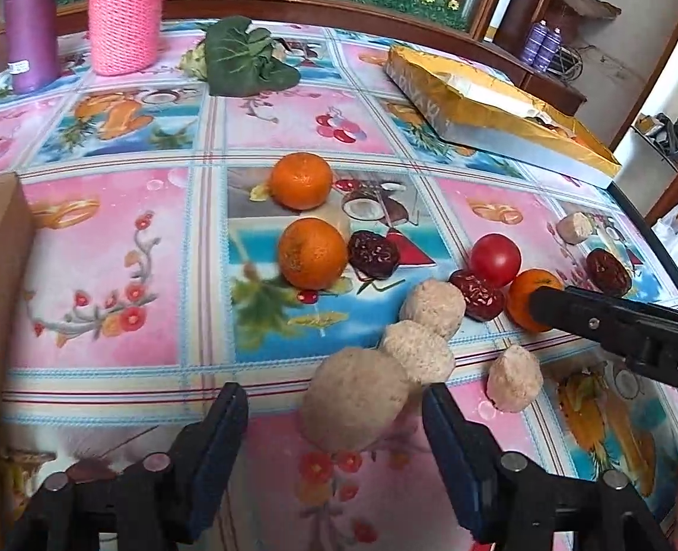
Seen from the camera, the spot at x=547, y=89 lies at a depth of 1.203 m.
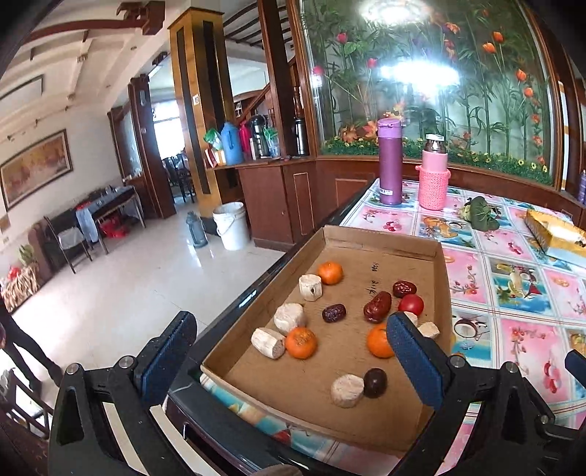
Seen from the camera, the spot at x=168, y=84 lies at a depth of 3.119 m.
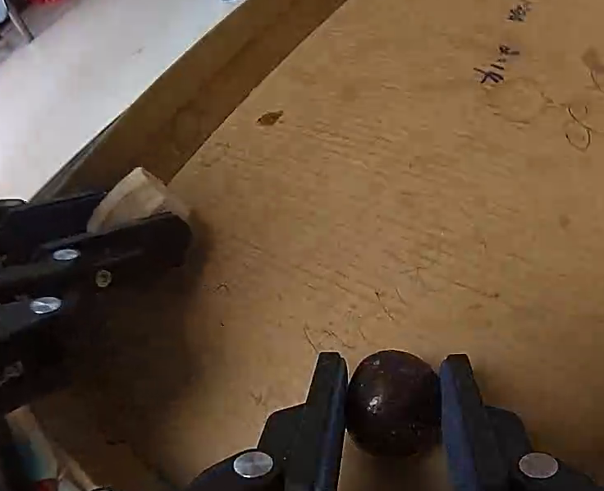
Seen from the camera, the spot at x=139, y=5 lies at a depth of 2.412 m.
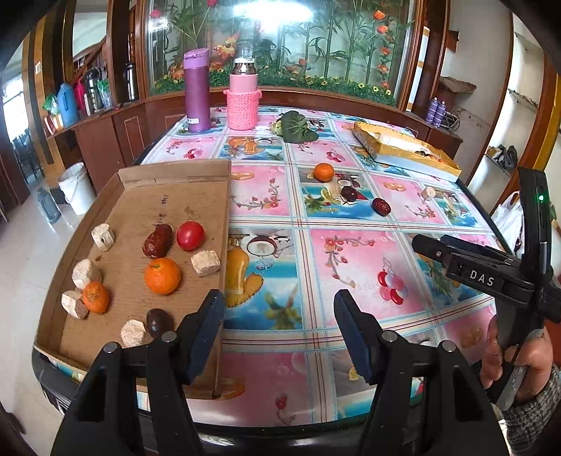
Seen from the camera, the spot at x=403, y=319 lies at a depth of 0.188 m.
